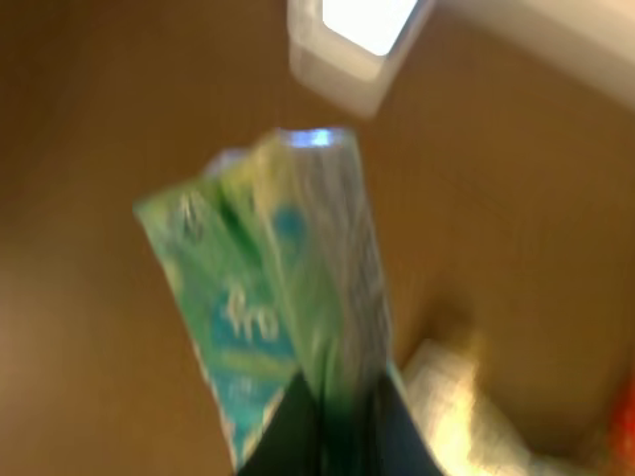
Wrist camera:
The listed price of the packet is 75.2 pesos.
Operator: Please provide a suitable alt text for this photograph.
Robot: A blurred close-up of a green packet at the tips of a dark gripper, above a brown surface.
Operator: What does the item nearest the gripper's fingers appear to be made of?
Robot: It appears to be made of thin, flexible plastic film.
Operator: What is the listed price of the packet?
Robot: The listed price of the packet is 75.2 pesos.
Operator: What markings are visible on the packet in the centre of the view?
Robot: The packet bears blurred, pale lettering and bluish patches on a green background.
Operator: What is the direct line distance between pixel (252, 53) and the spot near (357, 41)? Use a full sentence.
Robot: In the real scene, pixel (252, 53) and the spot near (357, 41) are separated by 10.2 cm, point to point.
